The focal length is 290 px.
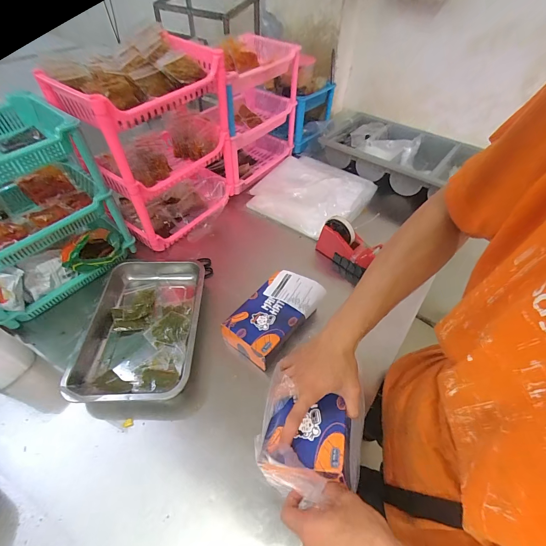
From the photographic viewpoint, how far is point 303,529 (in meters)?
0.295

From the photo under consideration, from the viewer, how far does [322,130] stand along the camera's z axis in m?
1.023

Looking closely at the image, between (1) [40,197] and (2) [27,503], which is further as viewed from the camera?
(1) [40,197]

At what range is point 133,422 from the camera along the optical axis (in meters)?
0.495

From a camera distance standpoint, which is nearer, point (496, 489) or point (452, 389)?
point (496, 489)

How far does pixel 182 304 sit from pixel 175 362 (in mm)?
134

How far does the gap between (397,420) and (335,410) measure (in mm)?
106

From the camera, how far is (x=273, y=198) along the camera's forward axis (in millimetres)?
840

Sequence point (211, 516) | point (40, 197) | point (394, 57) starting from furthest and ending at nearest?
point (394, 57) > point (40, 197) > point (211, 516)

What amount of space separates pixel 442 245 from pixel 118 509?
590mm

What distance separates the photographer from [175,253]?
748mm

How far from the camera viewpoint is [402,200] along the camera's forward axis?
889 mm

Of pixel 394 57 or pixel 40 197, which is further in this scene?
pixel 394 57

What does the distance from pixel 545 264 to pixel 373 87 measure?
103.6 centimetres

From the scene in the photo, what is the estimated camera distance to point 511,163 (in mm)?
265

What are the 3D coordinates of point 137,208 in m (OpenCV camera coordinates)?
(-0.284, -0.135, 0.613)

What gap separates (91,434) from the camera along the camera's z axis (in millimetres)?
481

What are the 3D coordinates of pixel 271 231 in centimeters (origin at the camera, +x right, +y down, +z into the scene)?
(-0.4, -11.5, 81.0)

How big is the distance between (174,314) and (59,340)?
0.264 m

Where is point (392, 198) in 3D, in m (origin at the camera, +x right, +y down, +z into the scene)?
(0.364, -0.226, 0.890)

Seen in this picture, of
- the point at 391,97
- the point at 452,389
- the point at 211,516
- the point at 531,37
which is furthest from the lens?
the point at 391,97

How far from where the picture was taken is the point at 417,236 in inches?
15.18

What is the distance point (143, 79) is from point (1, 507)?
0.734 meters
